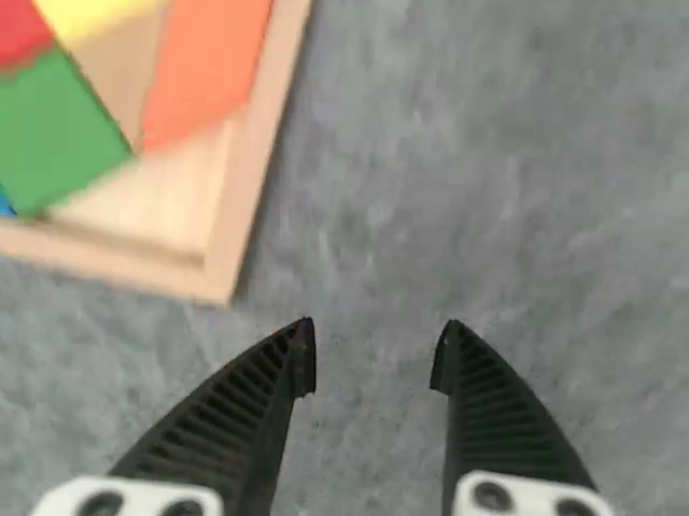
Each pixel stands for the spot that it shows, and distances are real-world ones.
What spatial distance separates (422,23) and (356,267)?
79mm

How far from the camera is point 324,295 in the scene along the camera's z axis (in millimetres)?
155

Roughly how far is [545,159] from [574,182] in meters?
0.013

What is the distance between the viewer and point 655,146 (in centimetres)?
16.4

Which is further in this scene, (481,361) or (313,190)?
(313,190)

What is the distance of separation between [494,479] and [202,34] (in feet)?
0.431

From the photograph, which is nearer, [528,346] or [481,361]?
[481,361]

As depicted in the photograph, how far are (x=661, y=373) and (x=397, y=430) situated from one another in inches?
3.77

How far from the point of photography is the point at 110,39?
133 mm

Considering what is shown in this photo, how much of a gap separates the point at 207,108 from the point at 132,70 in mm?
22

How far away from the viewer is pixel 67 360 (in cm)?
14.7

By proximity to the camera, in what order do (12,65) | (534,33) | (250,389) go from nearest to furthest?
(250,389), (12,65), (534,33)

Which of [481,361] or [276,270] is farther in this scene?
[276,270]

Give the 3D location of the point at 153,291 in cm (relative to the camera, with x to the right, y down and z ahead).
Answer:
(-6.2, 1.0, 14.9)

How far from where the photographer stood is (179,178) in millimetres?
145

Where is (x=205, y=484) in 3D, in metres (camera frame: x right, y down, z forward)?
(-0.024, 0.036, 0.077)

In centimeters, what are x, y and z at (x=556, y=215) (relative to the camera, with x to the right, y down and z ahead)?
(6.7, -1.4, 16.2)

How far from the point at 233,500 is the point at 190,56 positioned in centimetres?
11.5

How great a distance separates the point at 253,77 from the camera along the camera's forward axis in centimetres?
13.9

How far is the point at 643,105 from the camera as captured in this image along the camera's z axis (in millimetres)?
162

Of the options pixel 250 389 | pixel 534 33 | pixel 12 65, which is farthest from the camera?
pixel 534 33

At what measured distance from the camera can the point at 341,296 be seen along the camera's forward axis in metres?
0.156

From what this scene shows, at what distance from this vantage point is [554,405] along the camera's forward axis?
0.549ft
